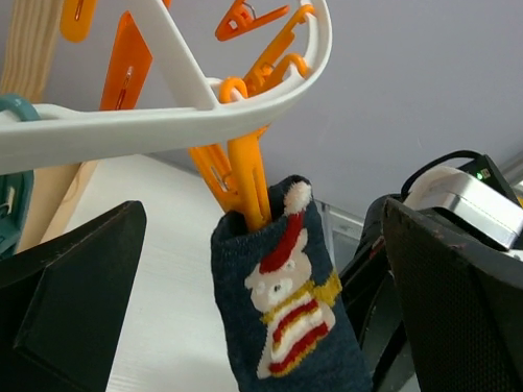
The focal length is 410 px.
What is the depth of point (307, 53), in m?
0.150
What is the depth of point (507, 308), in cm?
7.0
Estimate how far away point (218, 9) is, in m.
0.553
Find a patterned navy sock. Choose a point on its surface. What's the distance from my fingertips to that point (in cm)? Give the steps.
Where the fingertips would meet: at (258, 210), depth ≈ 14.9 cm
Patterned navy sock: at (293, 349), depth ≈ 20.0 cm
Ahead = object depth − fingertip depth = 20.0 − 14.9 = 5.1 cm
Right of the fingertips ≈ 1.8 cm
Down from the fingertips ≈ 7.6 cm
Total distance = √(ahead² + right² + down²) = √(5.1² + 1.8² + 7.6²) = 9.3 cm
